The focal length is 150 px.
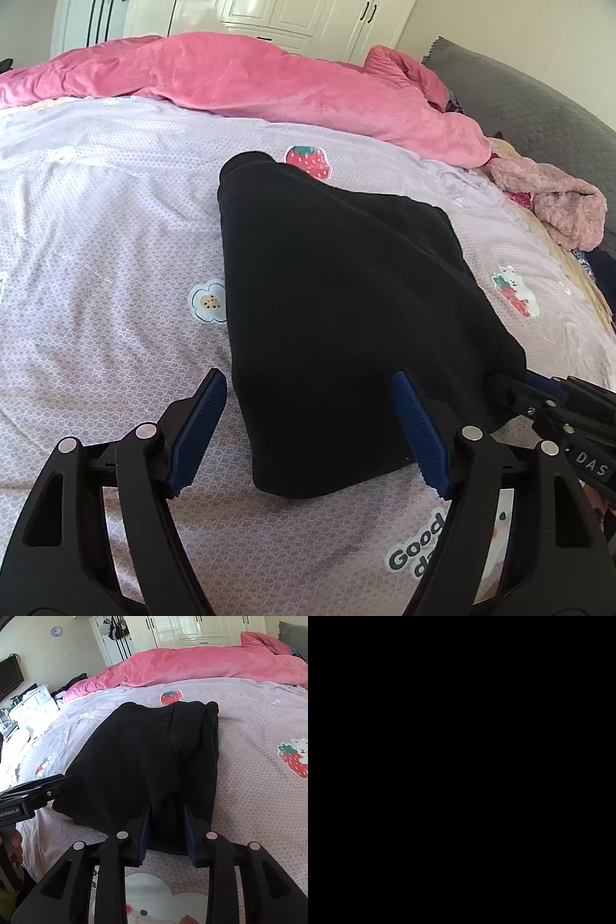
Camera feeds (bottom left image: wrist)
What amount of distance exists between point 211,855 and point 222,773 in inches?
4.85

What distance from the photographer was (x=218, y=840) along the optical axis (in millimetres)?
67

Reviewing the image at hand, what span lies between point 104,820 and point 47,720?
1829 mm

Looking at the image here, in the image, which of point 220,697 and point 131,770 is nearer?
point 131,770

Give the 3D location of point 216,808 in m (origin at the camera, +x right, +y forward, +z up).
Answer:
(0.064, 0.138, -0.040)

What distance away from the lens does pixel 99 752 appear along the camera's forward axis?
0.170m

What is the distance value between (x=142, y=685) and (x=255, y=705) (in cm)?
39.4

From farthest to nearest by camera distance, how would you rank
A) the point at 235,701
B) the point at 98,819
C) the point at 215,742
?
the point at 235,701 → the point at 215,742 → the point at 98,819

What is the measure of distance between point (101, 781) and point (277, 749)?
0.245 meters

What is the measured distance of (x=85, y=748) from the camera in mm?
197

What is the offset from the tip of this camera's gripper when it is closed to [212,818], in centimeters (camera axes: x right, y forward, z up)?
(4.6, 0.3, -1.1)

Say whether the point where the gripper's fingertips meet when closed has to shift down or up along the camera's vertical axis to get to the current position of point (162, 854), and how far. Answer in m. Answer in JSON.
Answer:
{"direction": "down", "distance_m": 0.044}

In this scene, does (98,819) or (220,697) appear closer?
(98,819)

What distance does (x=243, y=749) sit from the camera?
18.0cm

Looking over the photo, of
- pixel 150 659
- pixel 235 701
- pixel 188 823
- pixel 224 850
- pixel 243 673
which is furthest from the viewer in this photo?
pixel 150 659

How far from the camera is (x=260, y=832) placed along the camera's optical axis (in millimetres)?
102

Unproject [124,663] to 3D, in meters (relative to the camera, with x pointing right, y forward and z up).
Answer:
(-0.155, 0.550, 0.504)

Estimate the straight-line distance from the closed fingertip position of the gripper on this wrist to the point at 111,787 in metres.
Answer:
0.060

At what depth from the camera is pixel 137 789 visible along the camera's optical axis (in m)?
0.128

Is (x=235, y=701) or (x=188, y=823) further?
(x=235, y=701)

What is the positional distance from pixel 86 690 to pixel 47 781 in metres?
0.825

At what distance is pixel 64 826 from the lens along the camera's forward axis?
7.09 inches

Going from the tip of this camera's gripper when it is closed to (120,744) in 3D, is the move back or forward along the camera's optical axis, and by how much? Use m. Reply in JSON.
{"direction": "forward", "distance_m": 0.038}

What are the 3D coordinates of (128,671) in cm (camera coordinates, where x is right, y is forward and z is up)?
(-12.3, 53.3, 43.8)

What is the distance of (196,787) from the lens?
12.5 centimetres

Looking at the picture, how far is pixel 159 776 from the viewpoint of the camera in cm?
11.8

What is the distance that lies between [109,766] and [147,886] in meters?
0.129
